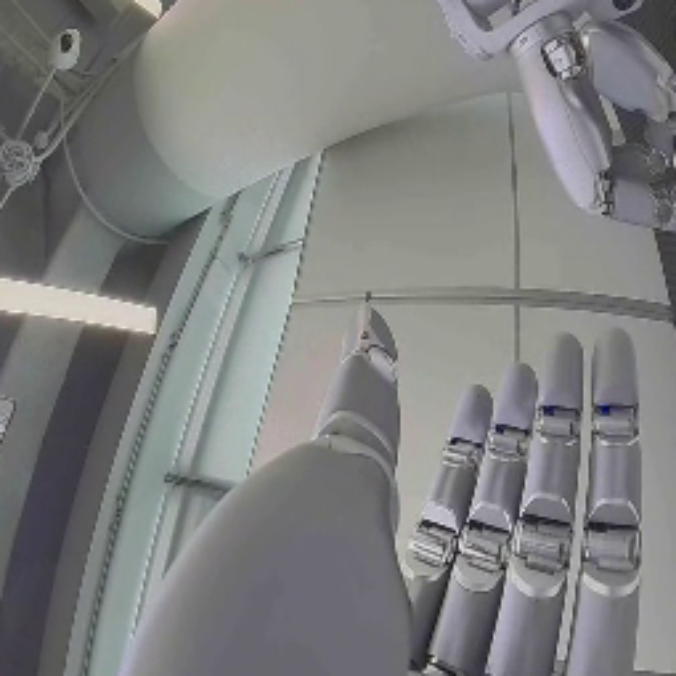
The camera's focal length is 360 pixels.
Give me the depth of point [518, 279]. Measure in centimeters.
I'd estimate 112.9 centimeters.

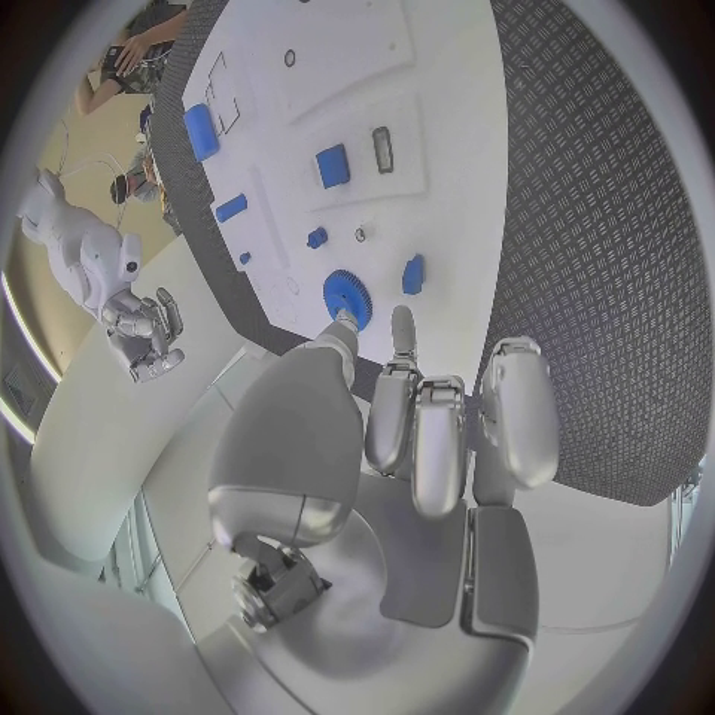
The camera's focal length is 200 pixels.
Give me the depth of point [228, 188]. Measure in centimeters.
I'd estimate 19.4 centimeters.

